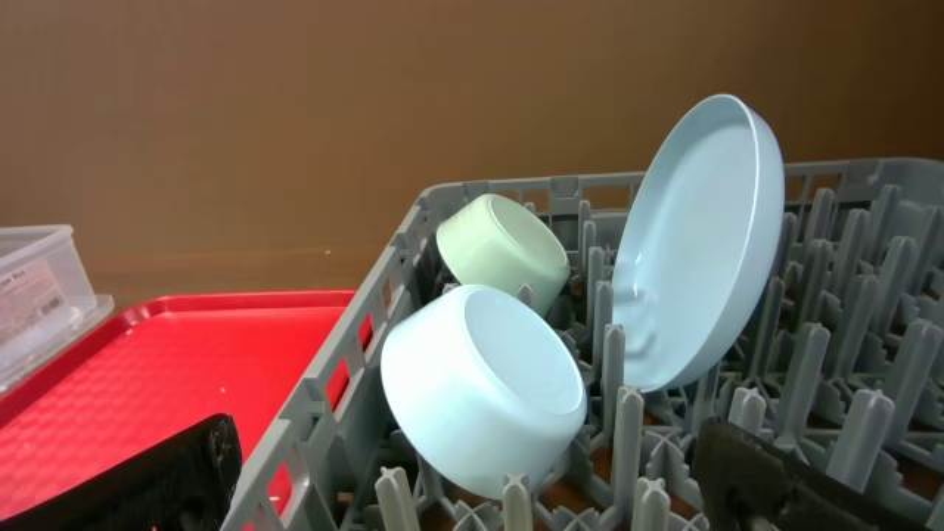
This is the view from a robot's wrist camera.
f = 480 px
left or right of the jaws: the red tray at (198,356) Left
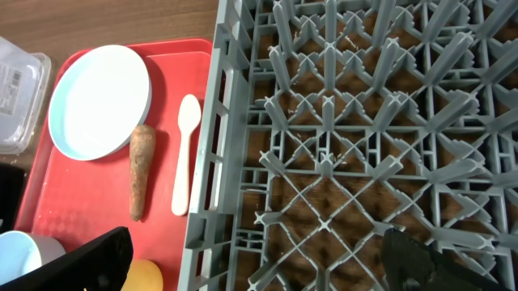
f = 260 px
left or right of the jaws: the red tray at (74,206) Left
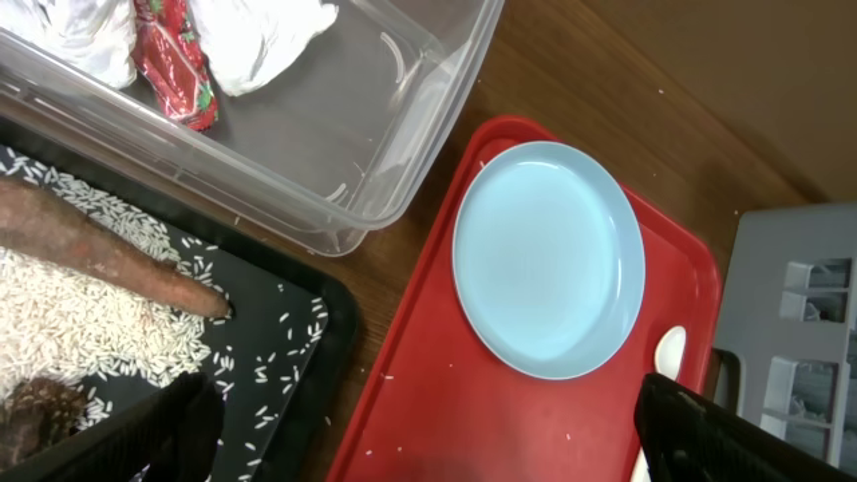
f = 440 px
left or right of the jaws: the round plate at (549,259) Right
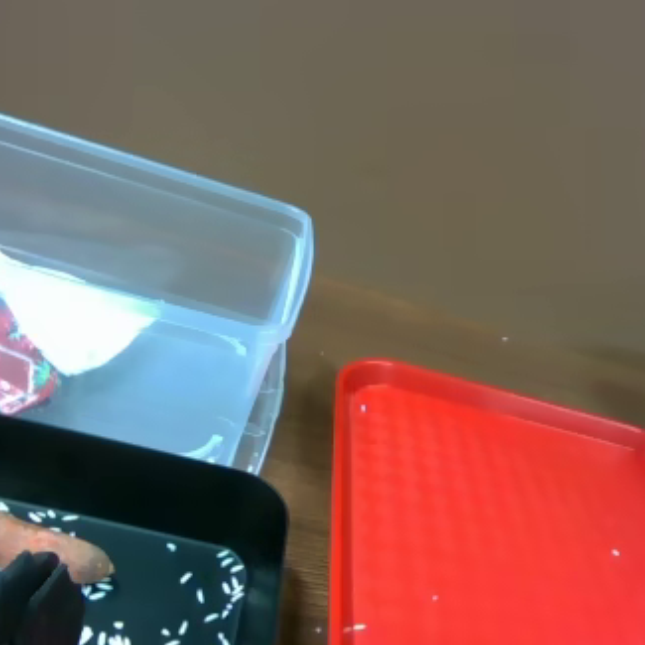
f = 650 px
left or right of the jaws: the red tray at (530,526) Right
